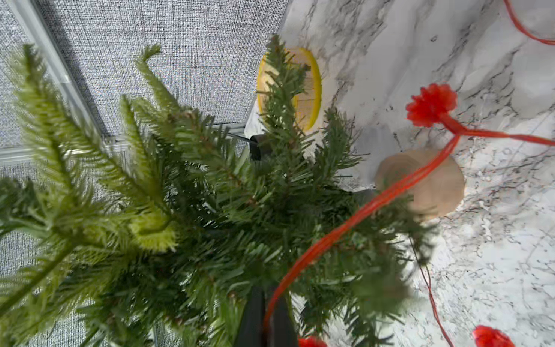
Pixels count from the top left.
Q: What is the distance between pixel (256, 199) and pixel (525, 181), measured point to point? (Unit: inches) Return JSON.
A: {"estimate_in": 9.4}
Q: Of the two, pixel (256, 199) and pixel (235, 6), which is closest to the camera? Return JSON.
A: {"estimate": "pixel (256, 199)"}
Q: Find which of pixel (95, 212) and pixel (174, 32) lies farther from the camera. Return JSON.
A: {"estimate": "pixel (174, 32)"}
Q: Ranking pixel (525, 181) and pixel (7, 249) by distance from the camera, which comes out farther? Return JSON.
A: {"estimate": "pixel (7, 249)"}
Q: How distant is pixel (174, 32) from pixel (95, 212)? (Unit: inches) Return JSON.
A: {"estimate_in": 20.6}
